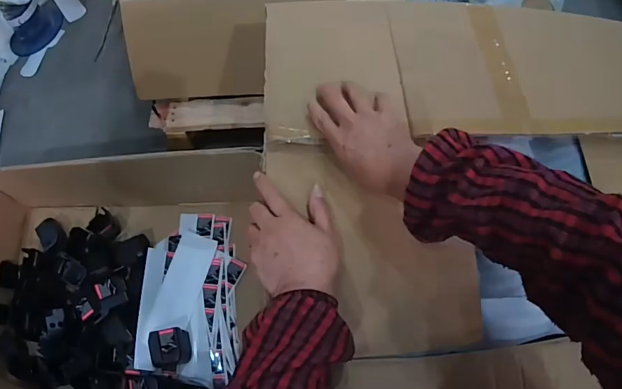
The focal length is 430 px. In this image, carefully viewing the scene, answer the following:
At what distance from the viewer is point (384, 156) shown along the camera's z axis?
423 mm

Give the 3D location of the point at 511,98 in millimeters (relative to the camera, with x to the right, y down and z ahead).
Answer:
(260, -118, 504)

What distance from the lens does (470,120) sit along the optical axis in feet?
1.615

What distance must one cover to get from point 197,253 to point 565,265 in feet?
2.489

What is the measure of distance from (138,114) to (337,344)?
0.915 metres

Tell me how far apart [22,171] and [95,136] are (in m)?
0.229

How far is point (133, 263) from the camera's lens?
2.875 ft

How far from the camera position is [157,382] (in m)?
0.761

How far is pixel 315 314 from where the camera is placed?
1.206ft

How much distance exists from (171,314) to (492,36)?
75.8cm

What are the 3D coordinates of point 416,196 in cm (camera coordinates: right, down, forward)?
(9.3, 0.2, 37.4)

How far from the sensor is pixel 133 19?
0.782 meters

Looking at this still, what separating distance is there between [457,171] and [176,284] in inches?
26.25

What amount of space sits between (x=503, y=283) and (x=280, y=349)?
280 millimetres

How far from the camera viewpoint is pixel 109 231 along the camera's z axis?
0.874 m

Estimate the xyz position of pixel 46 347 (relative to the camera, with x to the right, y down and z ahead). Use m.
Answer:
(-0.570, 0.351, 0.777)

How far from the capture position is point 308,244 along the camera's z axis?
1.406 ft

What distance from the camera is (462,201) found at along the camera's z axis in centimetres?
33.6
